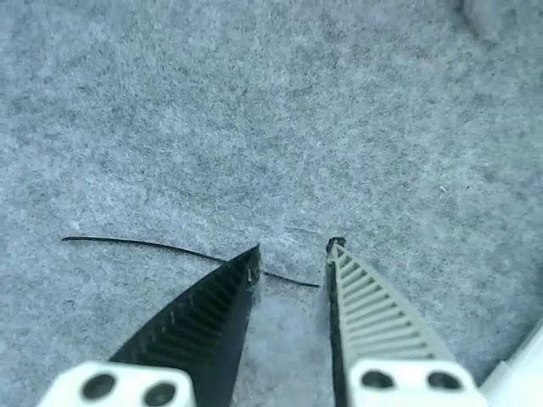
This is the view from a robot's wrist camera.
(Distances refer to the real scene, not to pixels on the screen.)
<question>How far are point (159, 70) and point (524, 149) from each other? Tell me briefly.</question>
<answer>Taking depth into account, point (159, 70) and point (524, 149) are 14.8cm apart.</answer>
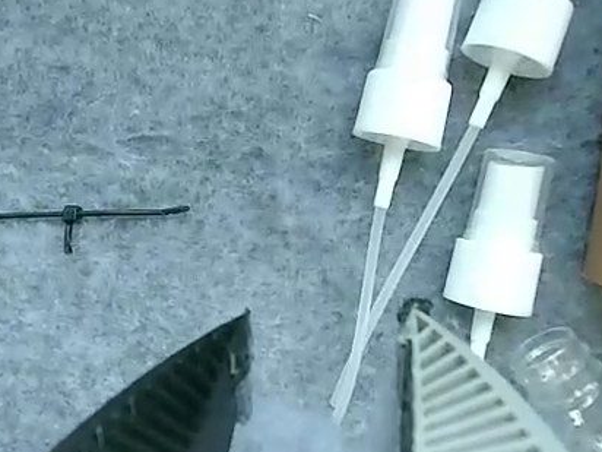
<question>How far are point (303, 215) and the grey tabletop at (25, 35) from each other? Answer in a sentence.</question>
<answer>Taking depth into account, point (303, 215) and the grey tabletop at (25, 35) are 9.4cm apart.</answer>
